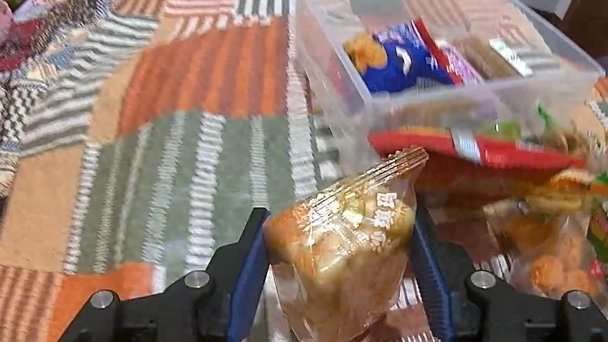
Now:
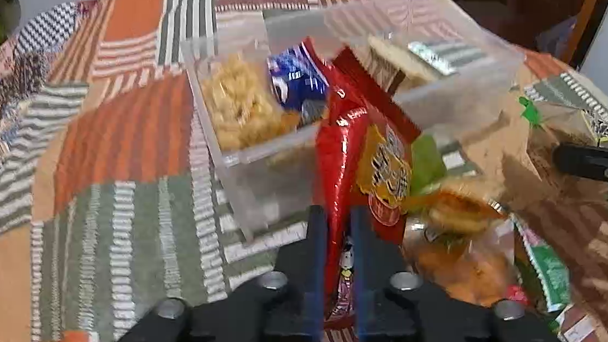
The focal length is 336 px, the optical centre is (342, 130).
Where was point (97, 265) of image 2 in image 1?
[174, 194]
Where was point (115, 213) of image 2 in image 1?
[201, 144]
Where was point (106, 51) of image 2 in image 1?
out of view
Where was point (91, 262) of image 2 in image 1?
[167, 190]
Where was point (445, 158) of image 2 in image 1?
[530, 147]
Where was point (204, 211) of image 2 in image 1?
[302, 156]
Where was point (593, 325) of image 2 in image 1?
out of view
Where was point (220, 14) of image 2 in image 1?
out of view
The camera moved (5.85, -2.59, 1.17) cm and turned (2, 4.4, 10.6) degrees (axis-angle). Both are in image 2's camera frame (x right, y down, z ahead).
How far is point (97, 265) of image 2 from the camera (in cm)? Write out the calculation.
Same point in image 1: (174, 194)
Lens distortion: too large to triangulate
Estimated depth ≈ 17.8 cm
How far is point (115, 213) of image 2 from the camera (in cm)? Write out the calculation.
Same point in image 1: (201, 144)
Lens distortion: too large to triangulate
Estimated depth ≈ 21.2 cm
